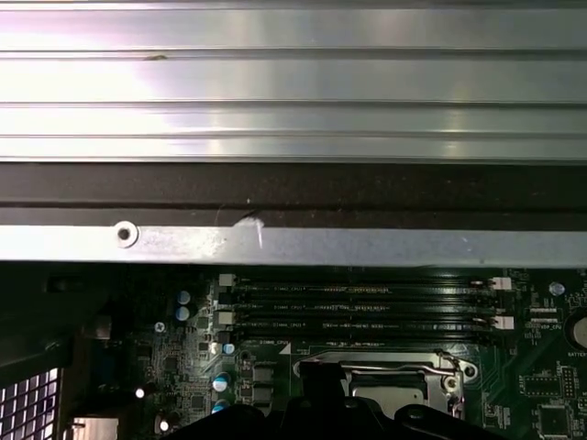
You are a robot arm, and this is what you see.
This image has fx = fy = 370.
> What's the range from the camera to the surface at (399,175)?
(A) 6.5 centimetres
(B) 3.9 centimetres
(A) 6.5 centimetres
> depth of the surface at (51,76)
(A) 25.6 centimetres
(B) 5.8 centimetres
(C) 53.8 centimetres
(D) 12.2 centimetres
(A) 25.6 centimetres
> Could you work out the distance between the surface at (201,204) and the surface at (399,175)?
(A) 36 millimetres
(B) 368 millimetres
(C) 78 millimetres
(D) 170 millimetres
(A) 36 millimetres
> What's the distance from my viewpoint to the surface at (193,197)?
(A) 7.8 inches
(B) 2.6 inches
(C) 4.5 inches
(B) 2.6 inches
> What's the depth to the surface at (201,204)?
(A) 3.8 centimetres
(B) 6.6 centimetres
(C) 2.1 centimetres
(B) 6.6 centimetres
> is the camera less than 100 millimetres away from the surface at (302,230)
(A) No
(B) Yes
(B) Yes
